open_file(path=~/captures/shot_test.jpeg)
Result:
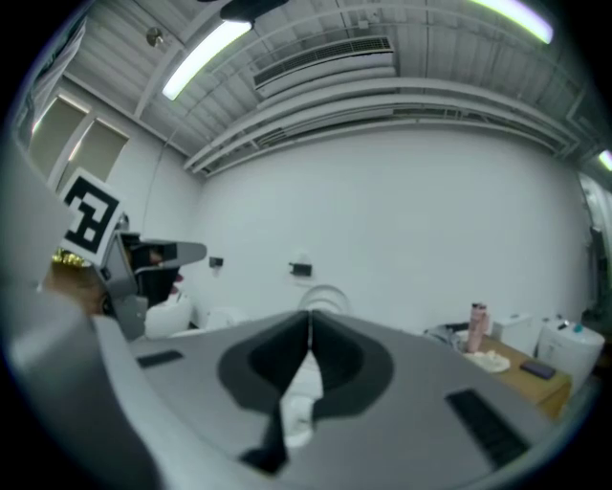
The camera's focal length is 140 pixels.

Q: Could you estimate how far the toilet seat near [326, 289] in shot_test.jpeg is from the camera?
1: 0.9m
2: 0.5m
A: 1
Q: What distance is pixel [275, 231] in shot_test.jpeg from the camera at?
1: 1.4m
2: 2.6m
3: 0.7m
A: 1
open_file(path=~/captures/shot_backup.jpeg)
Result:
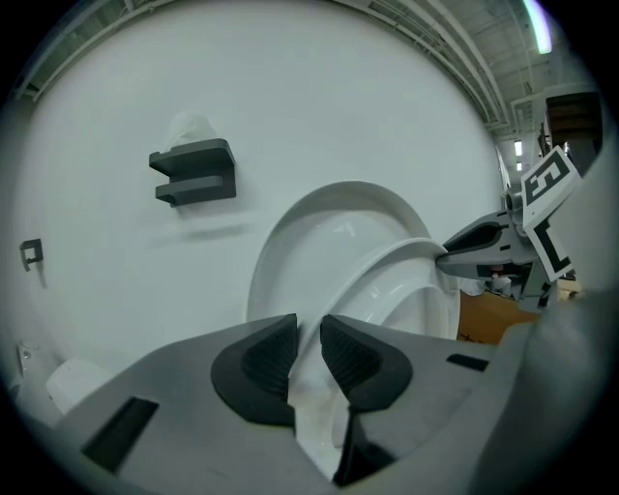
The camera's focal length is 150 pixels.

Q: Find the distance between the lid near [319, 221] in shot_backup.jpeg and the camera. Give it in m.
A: 0.2m
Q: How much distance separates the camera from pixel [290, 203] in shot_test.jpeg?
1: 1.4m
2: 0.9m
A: 1
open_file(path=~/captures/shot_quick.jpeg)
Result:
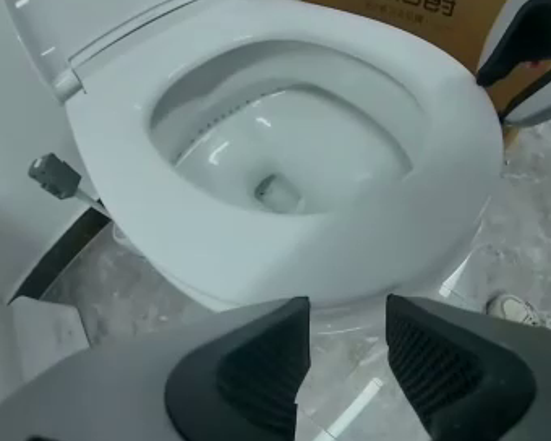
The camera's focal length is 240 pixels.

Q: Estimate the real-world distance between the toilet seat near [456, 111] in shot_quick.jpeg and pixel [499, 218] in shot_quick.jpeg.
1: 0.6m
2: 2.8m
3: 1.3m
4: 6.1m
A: 1
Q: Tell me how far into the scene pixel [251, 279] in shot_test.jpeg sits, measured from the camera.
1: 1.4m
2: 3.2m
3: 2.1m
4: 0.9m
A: 1
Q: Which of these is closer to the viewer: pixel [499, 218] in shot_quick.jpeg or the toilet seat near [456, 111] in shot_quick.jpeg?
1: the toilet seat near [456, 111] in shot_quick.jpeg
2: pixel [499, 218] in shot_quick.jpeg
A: 1
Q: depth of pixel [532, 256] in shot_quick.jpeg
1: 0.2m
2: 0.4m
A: 2
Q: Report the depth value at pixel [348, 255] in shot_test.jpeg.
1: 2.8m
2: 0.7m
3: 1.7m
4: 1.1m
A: 4
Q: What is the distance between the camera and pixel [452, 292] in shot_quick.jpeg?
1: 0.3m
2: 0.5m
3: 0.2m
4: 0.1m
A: 2
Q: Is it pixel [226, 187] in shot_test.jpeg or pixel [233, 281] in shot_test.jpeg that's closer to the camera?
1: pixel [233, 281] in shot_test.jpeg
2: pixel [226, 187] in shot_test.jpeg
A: 1
